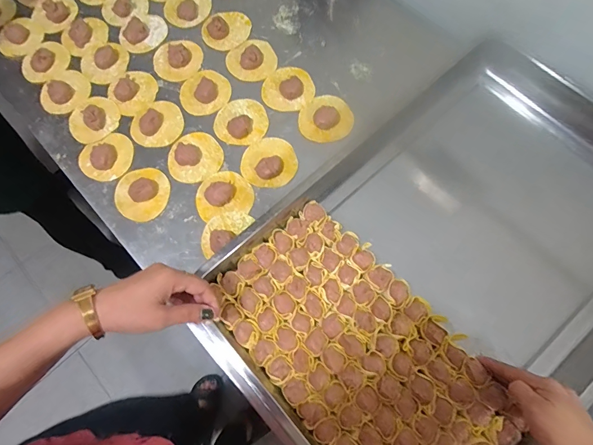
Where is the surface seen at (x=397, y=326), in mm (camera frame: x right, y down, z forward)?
(119, 123, 455)

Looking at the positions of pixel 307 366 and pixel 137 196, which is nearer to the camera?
pixel 307 366

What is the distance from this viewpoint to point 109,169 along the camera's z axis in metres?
0.548

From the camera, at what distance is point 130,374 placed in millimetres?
1088

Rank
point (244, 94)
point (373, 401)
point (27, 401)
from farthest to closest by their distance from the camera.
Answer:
point (27, 401) → point (244, 94) → point (373, 401)

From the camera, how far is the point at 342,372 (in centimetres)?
43.8

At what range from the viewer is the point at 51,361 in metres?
0.319

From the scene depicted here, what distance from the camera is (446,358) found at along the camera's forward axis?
44.7 centimetres

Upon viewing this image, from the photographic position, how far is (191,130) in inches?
22.43

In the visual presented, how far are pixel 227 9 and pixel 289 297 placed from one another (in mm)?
514

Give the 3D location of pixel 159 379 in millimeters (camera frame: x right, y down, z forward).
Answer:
(-421, 483, 1123)

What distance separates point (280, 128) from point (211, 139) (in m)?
0.107

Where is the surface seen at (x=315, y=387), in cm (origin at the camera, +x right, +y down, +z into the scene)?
(2.0, 18.9, 43.4)

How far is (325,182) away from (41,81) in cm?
50.7

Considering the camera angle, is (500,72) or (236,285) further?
(500,72)

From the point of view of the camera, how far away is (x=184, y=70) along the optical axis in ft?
1.972

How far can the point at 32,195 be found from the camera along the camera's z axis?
1.424m

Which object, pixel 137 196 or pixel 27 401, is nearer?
pixel 137 196

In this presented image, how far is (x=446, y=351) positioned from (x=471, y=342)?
0.048 meters

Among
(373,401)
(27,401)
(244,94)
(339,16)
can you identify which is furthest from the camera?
(27,401)

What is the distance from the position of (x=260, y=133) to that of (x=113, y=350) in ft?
2.821

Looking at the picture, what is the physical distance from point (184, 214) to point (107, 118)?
0.691 ft

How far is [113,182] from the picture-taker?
543mm
